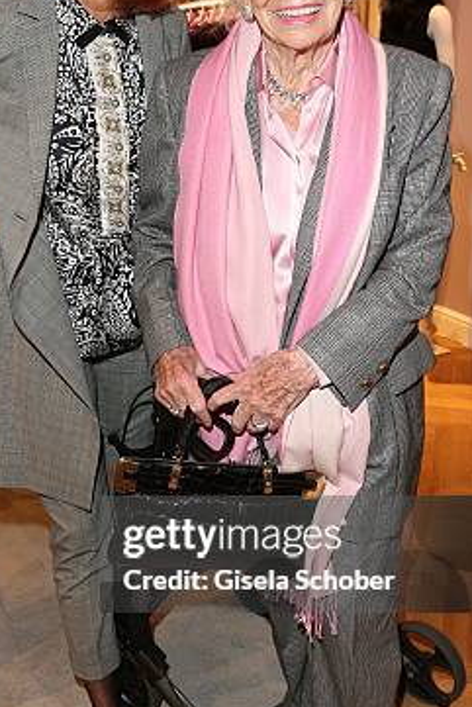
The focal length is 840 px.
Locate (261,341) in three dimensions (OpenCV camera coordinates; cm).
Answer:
(4, -2, 144)

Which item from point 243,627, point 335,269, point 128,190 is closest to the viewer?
point 335,269

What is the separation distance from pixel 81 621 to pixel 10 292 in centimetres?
73

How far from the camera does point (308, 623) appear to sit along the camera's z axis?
1.60 meters

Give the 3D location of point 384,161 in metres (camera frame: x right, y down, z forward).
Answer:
(0.24, -0.31, 1.38)

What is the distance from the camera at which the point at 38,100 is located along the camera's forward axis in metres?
1.51

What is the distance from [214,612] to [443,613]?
0.69m

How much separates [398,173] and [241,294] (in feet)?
1.05

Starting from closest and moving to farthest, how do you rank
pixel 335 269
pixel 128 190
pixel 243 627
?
1. pixel 335 269
2. pixel 128 190
3. pixel 243 627

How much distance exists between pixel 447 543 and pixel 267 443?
5.46 ft

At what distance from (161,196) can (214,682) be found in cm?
141

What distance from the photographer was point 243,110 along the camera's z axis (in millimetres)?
1413

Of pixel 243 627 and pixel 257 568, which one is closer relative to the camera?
pixel 257 568

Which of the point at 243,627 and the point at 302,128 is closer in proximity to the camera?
the point at 302,128

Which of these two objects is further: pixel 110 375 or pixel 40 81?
pixel 110 375

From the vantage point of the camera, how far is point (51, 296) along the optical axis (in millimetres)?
1586

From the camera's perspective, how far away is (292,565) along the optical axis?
1544 millimetres

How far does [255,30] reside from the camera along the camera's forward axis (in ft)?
4.81

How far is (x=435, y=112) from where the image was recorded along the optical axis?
1.38 meters

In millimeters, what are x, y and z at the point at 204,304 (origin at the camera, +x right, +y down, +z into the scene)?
(-57, -87, 1506)

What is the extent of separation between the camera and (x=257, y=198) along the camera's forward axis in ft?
4.56

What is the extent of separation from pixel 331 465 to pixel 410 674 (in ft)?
3.34

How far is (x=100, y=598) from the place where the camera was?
1.78m
